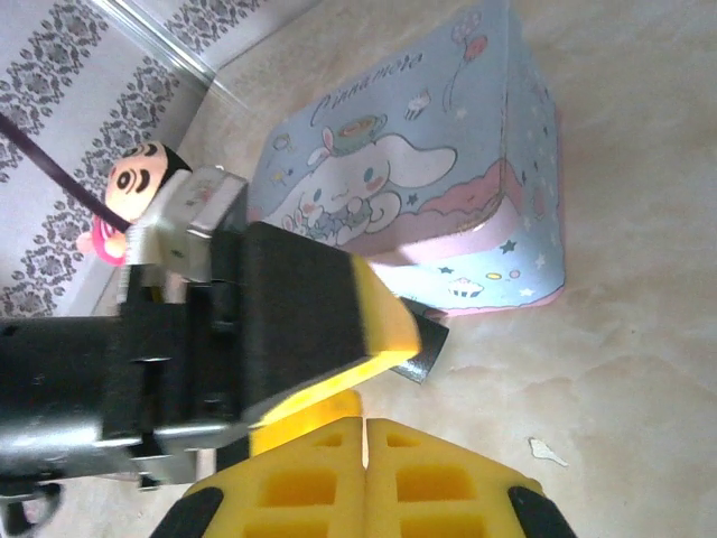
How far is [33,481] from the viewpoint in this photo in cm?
13.9

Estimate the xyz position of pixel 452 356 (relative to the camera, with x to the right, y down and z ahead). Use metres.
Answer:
(0.047, 0.042, 0.221)

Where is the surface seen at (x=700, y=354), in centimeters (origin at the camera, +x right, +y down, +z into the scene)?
(12.2, 2.9, 15.5)

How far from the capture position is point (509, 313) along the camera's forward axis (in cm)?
21.1

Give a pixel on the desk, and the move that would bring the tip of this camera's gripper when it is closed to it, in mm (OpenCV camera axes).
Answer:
[639,359], offset (107, -3, 74)

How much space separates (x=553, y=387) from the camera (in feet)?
0.60

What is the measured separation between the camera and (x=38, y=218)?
656 mm

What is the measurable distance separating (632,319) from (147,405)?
177 mm

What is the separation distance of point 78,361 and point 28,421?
0.069ft

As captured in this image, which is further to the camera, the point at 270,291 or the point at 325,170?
the point at 325,170

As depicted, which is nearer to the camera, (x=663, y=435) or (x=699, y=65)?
(x=663, y=435)

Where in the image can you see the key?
(547, 451)

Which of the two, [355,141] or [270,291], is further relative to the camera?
[355,141]

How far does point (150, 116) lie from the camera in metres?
0.77

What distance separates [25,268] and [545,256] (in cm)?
73.6

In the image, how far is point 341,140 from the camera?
0.23 meters

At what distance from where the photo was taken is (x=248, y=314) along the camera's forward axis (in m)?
0.12

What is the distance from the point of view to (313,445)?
77mm
